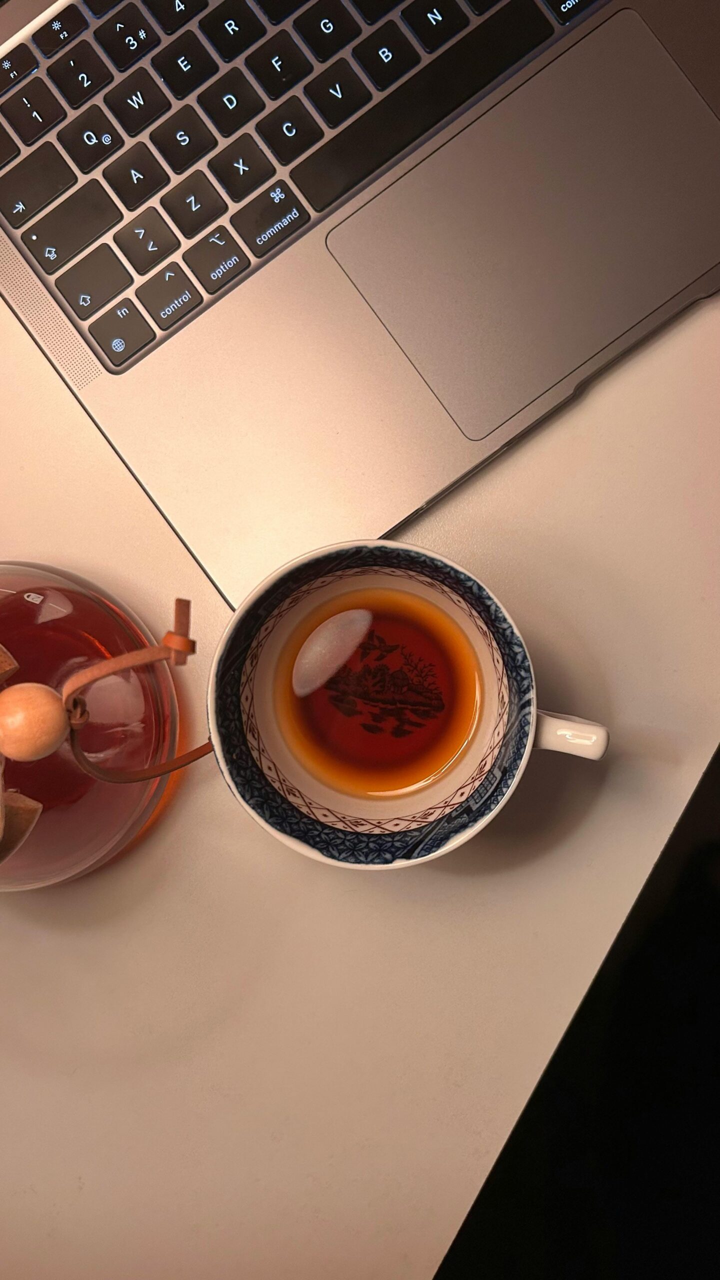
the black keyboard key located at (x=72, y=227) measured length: 3 cm
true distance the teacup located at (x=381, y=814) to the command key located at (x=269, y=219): 19 cm
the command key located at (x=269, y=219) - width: 2 cm
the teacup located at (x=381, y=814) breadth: 10 cm
